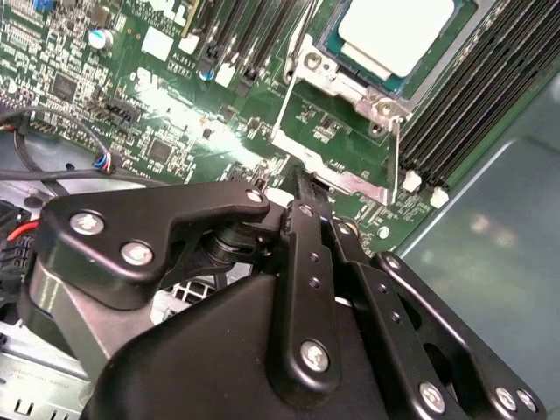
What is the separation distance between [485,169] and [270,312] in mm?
176

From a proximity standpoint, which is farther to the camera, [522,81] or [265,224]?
[522,81]

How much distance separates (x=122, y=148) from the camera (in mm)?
201

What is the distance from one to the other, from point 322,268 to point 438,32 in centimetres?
14.3

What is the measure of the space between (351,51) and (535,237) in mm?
120

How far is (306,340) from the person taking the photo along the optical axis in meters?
0.07

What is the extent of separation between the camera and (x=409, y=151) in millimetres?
198

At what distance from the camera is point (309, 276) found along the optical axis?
0.08 metres

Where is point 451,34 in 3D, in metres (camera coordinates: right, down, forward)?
(0.085, -0.086, 0.169)

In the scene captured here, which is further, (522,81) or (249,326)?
(522,81)

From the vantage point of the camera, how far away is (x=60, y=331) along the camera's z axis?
0.07 meters

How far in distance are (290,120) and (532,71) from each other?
0.13 metres

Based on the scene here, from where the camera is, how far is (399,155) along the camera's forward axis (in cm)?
19.4

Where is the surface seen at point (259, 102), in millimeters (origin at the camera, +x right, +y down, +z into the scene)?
(-10, -57, 188)

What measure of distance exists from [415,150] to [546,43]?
0.259 feet

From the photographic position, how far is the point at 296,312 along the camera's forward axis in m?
0.07

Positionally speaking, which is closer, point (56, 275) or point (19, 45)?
point (56, 275)

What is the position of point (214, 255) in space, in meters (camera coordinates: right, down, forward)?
(-0.020, 0.015, 0.108)

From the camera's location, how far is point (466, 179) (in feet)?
0.67

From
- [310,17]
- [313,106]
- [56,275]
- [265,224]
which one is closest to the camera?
[56,275]

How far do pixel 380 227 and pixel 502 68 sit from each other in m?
0.11

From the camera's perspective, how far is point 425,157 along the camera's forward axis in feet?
0.65

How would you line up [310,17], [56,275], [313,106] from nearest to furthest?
[56,275], [310,17], [313,106]
